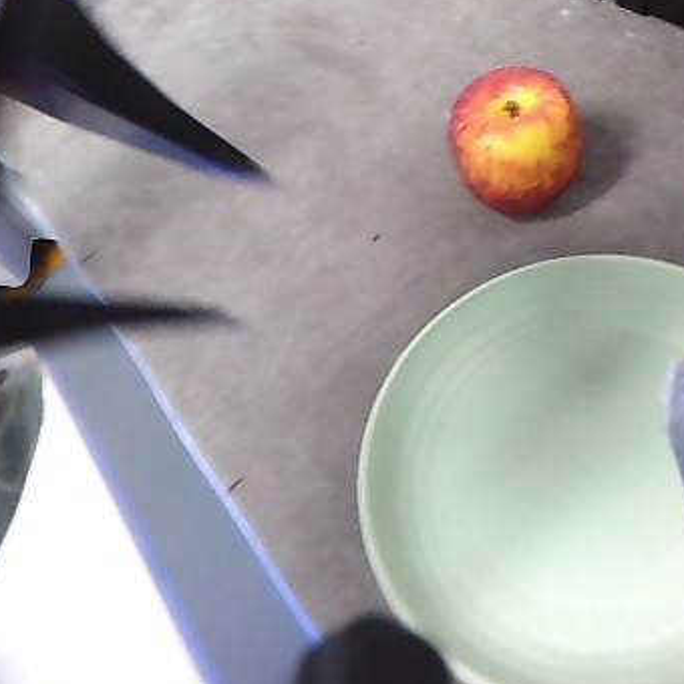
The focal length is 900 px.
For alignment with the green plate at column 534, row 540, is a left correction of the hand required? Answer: no
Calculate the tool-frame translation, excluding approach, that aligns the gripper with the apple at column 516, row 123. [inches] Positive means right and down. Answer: [+3.2, +2.1]
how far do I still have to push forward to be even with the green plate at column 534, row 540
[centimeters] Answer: 19.9
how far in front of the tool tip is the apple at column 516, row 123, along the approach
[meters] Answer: 0.330
